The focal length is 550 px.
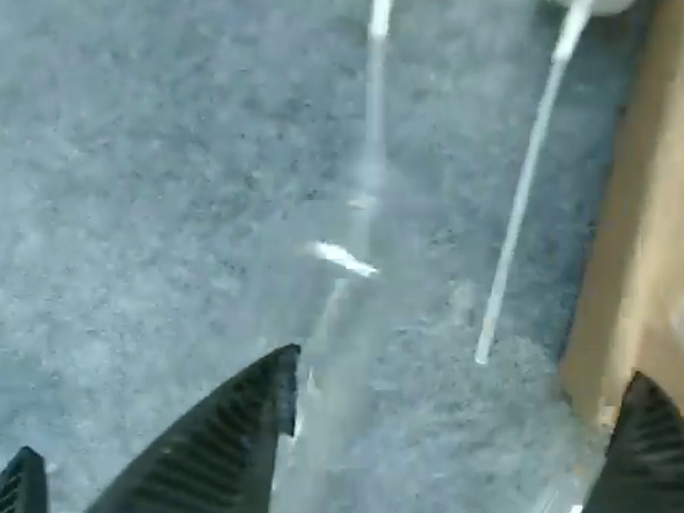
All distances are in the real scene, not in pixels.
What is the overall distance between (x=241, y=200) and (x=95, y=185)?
0.170ft

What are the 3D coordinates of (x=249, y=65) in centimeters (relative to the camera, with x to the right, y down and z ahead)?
(-2.7, -5.7, 16.7)

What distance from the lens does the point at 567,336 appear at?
160 mm

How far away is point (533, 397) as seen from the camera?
0.537 ft

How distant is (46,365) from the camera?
20.3 cm

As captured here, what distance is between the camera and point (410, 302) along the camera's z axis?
0.17 metres

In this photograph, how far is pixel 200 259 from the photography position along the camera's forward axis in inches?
7.25

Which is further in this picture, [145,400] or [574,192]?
[145,400]

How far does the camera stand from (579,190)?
0.15m

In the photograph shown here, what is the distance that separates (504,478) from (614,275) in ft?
0.24

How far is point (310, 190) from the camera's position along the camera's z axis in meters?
0.17

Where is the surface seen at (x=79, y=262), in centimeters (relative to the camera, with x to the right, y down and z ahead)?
(-9.1, 0.2, 19.5)

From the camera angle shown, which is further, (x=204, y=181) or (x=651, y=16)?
(x=204, y=181)

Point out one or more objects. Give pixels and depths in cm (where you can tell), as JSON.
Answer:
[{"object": "box wall", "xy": [678, 210], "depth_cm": 14.5}, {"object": "faint clear bottle", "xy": [340, 334]}]

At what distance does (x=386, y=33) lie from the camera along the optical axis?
0.16 m

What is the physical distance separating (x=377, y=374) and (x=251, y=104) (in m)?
0.09

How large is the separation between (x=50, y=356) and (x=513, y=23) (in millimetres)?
187

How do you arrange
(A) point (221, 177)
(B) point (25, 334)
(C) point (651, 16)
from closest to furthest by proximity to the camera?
(C) point (651, 16) → (A) point (221, 177) → (B) point (25, 334)
